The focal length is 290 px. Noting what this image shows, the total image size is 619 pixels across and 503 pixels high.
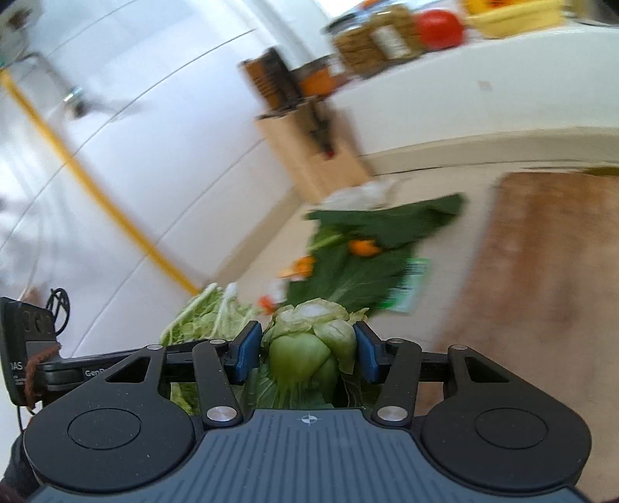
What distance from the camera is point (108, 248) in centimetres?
44.9

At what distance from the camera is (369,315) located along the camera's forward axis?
12.21 inches

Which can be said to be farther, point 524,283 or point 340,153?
point 340,153

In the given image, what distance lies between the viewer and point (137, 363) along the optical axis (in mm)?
76

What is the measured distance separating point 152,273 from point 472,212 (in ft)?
1.796

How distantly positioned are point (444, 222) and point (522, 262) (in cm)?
13.7

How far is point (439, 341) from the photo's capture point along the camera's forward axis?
212mm

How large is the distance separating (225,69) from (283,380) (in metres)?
0.653

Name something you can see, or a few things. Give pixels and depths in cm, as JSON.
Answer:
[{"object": "green stump", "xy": [309, 346], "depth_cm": 11.0}]

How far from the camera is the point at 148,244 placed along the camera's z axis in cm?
48.6

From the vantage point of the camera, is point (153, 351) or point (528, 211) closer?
point (153, 351)

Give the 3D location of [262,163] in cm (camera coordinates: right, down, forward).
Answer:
(-10.3, -22.1, 60.6)

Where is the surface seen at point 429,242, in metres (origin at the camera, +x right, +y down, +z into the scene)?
(0.144, -0.026, 0.329)

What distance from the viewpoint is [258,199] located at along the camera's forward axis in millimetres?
613

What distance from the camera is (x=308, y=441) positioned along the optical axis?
0.049 metres

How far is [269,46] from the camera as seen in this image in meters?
0.558

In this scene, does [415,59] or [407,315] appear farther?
[415,59]

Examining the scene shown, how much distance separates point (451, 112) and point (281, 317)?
0.383 m
